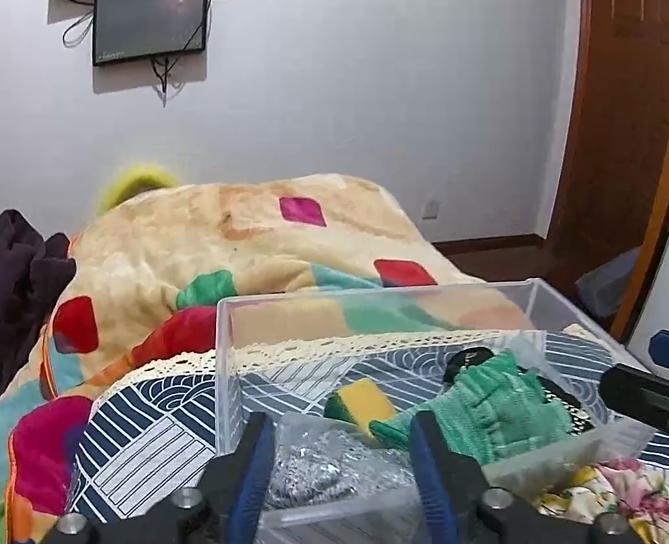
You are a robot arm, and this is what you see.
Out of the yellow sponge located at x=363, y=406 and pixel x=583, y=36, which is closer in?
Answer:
The yellow sponge located at x=363, y=406.
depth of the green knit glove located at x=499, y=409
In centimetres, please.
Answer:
Approx. 18.5 cm.
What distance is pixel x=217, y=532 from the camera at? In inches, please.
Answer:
Approx. 2.5 in.
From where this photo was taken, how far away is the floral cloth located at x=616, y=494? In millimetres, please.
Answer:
Approx. 147 mm.
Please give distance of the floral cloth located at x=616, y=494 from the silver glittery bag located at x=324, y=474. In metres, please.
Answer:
Approx. 0.157 m.
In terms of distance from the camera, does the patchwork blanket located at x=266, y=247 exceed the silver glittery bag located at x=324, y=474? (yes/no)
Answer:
Yes.
